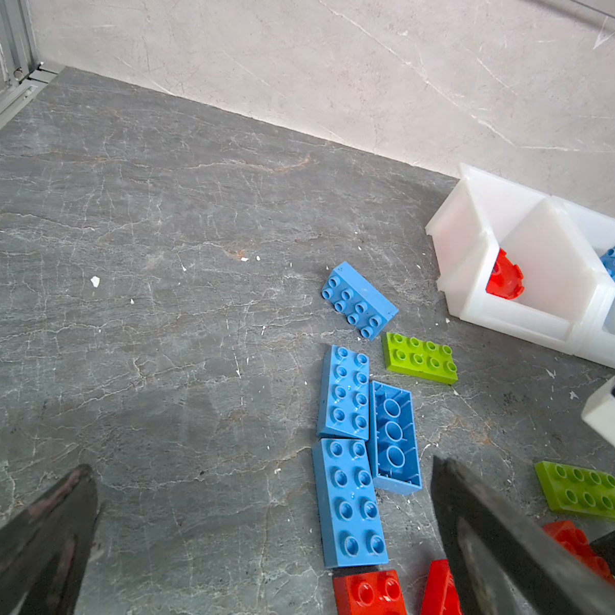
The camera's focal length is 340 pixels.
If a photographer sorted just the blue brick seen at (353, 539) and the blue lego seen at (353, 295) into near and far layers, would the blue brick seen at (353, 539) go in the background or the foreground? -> the foreground
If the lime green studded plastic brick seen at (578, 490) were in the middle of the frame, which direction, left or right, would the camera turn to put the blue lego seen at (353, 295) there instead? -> left
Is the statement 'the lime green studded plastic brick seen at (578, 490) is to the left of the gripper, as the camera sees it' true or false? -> false
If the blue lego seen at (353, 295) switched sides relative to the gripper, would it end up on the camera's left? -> yes
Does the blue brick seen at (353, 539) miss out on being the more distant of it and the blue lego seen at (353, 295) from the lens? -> yes
